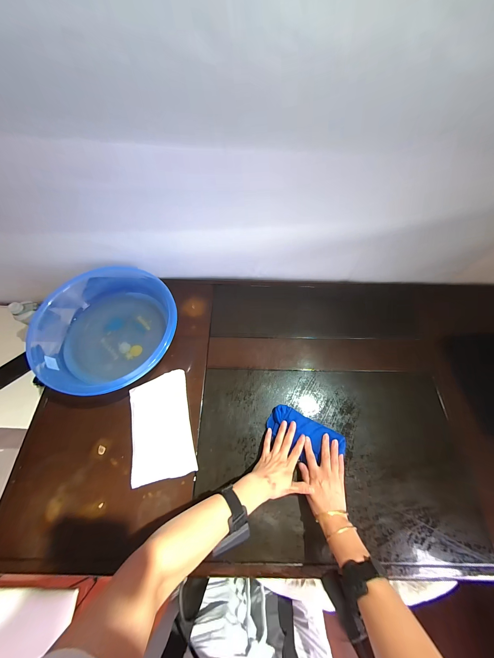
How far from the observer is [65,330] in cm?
57.1

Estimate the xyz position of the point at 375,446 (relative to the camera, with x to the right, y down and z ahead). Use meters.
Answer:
(0.293, 0.269, 0.520)

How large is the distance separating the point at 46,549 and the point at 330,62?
124.4 centimetres

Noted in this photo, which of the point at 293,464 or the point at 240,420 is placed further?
the point at 240,420

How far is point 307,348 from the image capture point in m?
0.62

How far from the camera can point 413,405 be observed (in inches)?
21.94

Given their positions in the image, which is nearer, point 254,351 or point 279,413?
point 279,413

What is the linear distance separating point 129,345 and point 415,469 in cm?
73.9

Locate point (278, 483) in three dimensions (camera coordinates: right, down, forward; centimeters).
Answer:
(5.9, 28.9, 42.5)

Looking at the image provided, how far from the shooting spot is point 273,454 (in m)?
0.48

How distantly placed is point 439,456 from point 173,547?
1.889ft

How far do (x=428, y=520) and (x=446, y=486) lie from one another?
0.08 m

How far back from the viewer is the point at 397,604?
0.970 feet

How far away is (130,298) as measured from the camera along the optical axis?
1.994 feet

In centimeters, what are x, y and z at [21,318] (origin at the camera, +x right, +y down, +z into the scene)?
(-69.1, -3.3, 69.7)

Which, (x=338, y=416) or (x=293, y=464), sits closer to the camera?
(x=293, y=464)

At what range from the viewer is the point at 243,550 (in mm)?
440

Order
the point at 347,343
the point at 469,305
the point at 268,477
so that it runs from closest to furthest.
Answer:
the point at 268,477 → the point at 347,343 → the point at 469,305

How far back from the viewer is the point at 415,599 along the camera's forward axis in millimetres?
474

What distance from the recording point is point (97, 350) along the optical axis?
59.7 cm

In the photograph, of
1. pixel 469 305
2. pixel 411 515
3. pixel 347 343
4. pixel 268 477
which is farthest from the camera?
pixel 469 305

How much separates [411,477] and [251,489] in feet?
1.21

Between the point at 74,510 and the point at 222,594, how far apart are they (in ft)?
1.10
